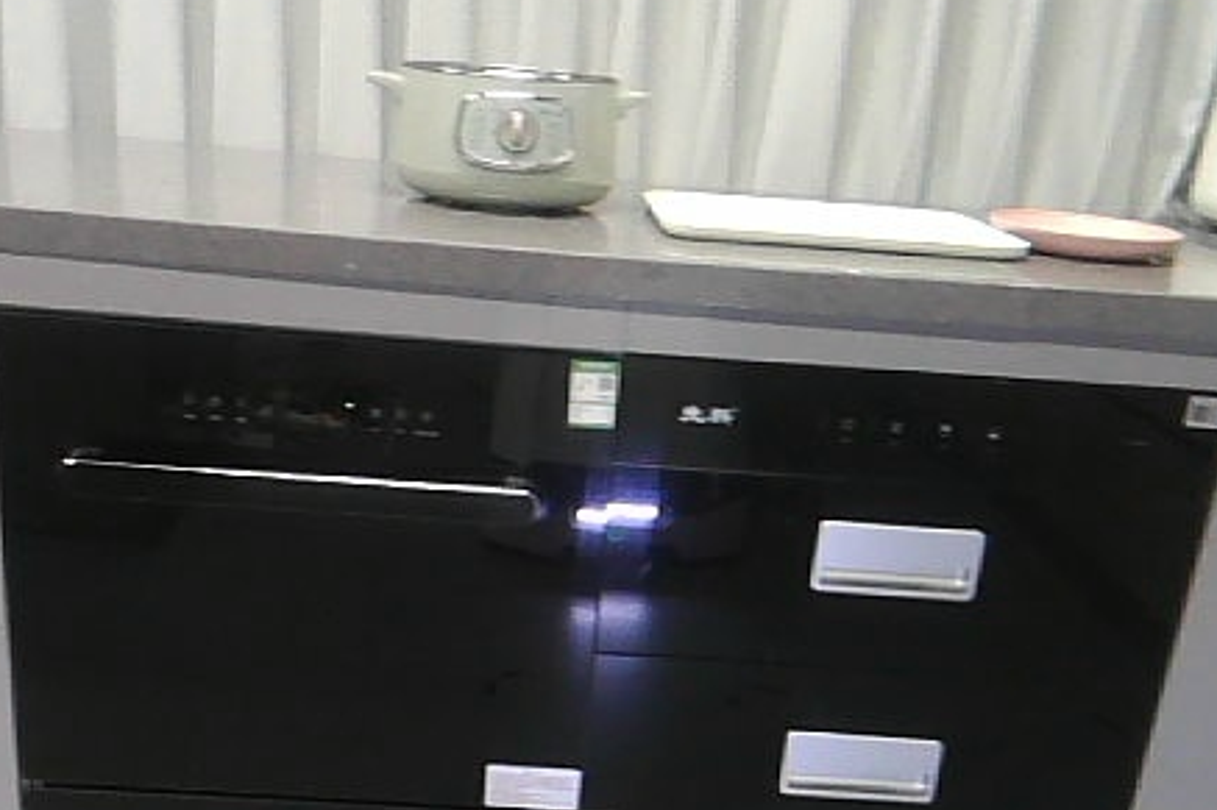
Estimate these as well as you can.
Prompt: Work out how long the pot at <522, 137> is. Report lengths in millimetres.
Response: 232 millimetres

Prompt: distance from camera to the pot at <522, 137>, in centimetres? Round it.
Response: 137 centimetres

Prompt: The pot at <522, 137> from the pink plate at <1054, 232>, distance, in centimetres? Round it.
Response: 56 centimetres

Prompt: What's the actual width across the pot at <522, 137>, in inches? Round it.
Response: 5 inches

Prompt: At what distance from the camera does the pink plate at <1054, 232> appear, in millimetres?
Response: 1423 millimetres

